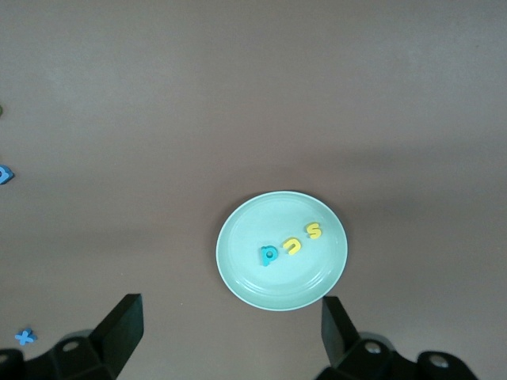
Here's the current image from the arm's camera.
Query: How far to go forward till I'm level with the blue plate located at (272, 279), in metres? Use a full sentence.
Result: The approach depth from the fingertips to the blue plate located at (272, 279) is about 0.319 metres.
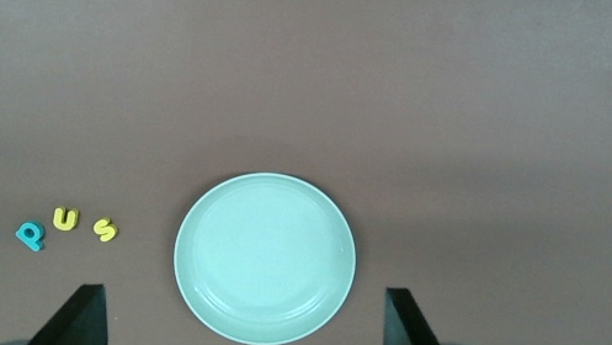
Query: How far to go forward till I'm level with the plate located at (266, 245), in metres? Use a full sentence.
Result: The approach depth from the fingertips to the plate located at (266, 245) is about 0.362 metres.
